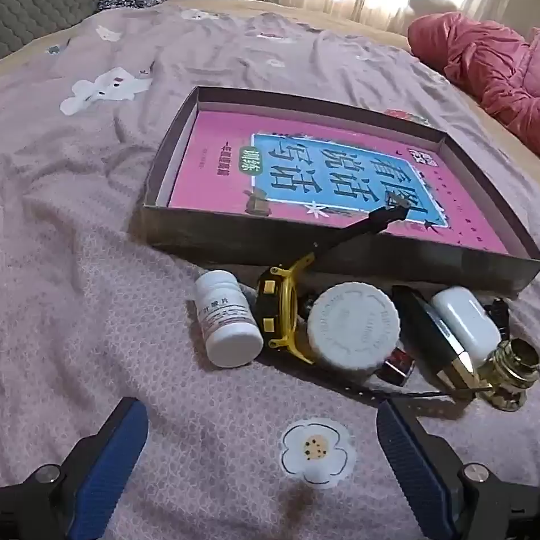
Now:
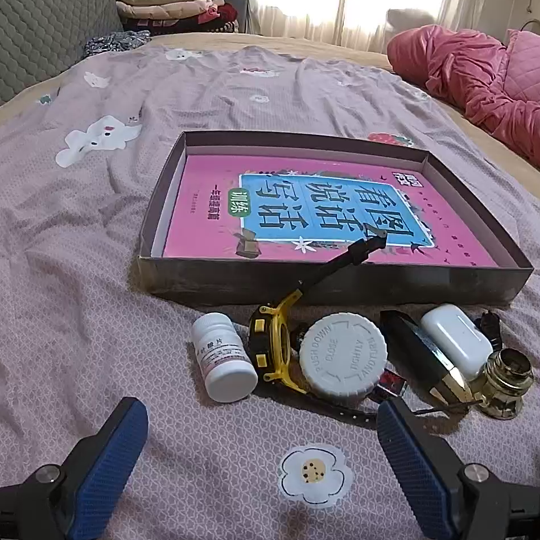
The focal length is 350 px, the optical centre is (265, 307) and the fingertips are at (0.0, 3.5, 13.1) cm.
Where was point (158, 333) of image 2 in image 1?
[157, 289]
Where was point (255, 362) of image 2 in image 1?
[261, 326]
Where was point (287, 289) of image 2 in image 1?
[300, 252]
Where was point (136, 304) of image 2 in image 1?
[136, 256]
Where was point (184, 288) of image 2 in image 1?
[189, 242]
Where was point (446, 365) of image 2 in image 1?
[456, 348]
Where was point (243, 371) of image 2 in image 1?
[248, 334]
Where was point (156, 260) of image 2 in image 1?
[161, 210]
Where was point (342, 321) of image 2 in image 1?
[355, 290]
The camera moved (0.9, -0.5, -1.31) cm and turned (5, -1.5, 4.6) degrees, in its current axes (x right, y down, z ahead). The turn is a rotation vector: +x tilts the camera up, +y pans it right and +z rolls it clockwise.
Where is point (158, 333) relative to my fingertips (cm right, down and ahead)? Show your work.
Match in image 1: (157, 289)
Lens distortion: small
Corrected for the turn = (157, 289) rotated by (-5, 1.5, -4.6) degrees = (167, 328)
Parallax in x = 167 - 158 = 9 px, too small to triangulate
Estimated depth ≈ 20.0 cm
Right of the camera ≈ -6.3 cm
Down from the camera ≈ 1.6 cm
Offset = (right, down, depth) - fingertips = (-6.3, 1.6, 20.0) - (0.0, 3.5, 13.1) = (-6.3, -1.9, 6.9) cm
Between the fingers? no
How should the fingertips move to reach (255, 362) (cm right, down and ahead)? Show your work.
Match in image 1: (261, 326)
Lens distortion: small
Corrected for the turn = (261, 326) rotated by (-5, 1.5, -4.6) degrees = (273, 357)
Parallax in x = 273 - 255 = 18 px
Pixels from centre = 273 - 265 = 8 px
Depth = (focal length · move right - pixels from centre · move ahead) / parallax = (350 · 0.9 - 8 · (-1.31)) / 18 = (315 - (-10.48)) / 18 = 325.48 / 18 = 18.1 cm
Right of the camera = (x - centre x) · depth / focal length = (255 - 265) · 18.1 / 350 = -0.5 cm
Down from the camera = (y - centre y) · depth / focal length = (362 - 307) · 18.1 / 350 = 2.8 cm
Offset = (right, down, depth) - fingertips = (-0.5, 2.8, 18.1) - (0.0, 3.5, 13.1) = (-0.5, -0.7, 5.0) cm
Between the fingers? no
